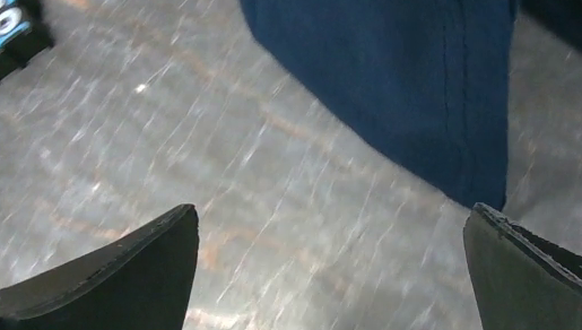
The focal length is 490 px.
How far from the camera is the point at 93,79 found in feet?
0.95

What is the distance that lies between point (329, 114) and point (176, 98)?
86 mm

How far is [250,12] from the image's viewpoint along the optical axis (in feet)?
0.85

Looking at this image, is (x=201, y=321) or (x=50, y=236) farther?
(x=50, y=236)

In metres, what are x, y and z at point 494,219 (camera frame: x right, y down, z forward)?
(0.052, 0.014, 0.121)

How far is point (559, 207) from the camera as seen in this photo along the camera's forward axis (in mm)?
186

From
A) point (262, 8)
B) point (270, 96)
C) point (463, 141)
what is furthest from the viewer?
point (270, 96)

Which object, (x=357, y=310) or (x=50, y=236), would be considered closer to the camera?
(x=357, y=310)

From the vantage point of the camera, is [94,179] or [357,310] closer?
[357,310]

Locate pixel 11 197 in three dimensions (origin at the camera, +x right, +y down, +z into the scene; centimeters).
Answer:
(-15.0, 1.7, 27.9)

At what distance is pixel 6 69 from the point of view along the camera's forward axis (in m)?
0.31

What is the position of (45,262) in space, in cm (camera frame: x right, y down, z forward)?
(-12.2, 4.9, 25.6)

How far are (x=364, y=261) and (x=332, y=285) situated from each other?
0.055 feet

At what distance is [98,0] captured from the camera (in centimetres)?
31.1

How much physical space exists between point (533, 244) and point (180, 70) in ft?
0.70

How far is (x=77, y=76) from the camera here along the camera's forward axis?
29.4 centimetres

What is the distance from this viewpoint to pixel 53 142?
283 mm

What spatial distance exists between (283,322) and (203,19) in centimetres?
17.0

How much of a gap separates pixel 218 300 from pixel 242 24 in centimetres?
14.5

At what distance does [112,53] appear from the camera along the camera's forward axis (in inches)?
11.48

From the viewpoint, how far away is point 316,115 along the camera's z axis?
0.23 m

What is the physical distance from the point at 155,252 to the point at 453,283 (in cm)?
12.5

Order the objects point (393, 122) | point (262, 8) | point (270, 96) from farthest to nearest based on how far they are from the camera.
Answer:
point (270, 96) → point (262, 8) → point (393, 122)
